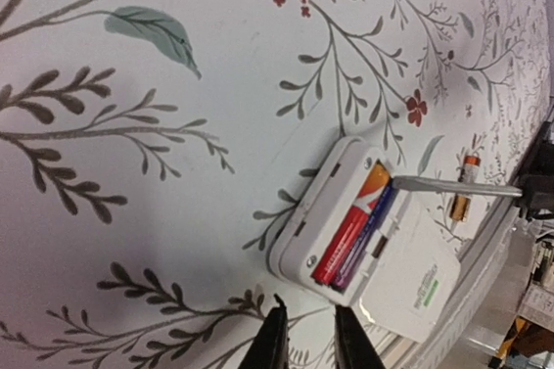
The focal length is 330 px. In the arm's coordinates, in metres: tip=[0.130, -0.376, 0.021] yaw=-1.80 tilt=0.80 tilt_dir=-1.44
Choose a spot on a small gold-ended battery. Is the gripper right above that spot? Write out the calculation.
Small gold-ended battery: at (460, 208)
Going straight down, the gripper lands at: (275, 294)
Offset right in the picture ≈ 0.140 m
Offset up in the picture ≈ -0.005 m, ignoring height (the point only appears above the landing spot because of the viewpoint)
Picture right, in the arm's axes = (cos(yaw), sin(yaw)) = (cos(-1.80), sin(-1.80)) = (-0.227, -0.974)
Picture up, in the arm's axes = (-sin(yaw), cos(yaw)) = (0.974, -0.227)
Move = offset right × picture right + offset up × picture up = 0.140 × (-0.227, -0.974) + (-0.005) × (0.974, -0.227) = (-0.037, -0.135) m
Target = tip + move = (0.130, -0.376) + (-0.037, -0.135) = (0.093, -0.511) m
Length of the move = √((-0.037)² + (-0.135)²) = 0.140 m
Lined up (within 0.02 m)? 0.140 ≥ 0.02, so no
